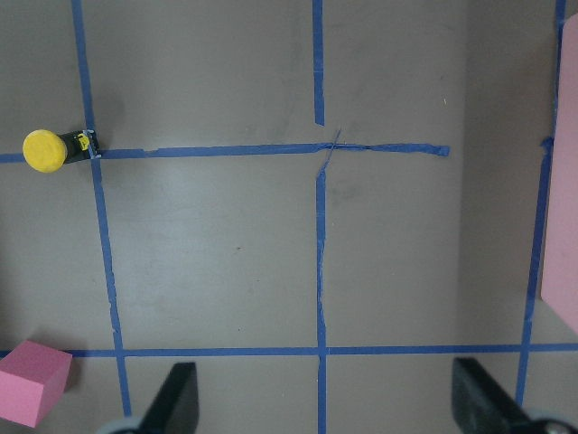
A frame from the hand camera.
What's the offset between my fingertips and the pink cube near column 34, row 370, per axis of my own frame, in centimetres?

29.8 centimetres to the left, then 14.1 centimetres down, then 28.5 centimetres forward

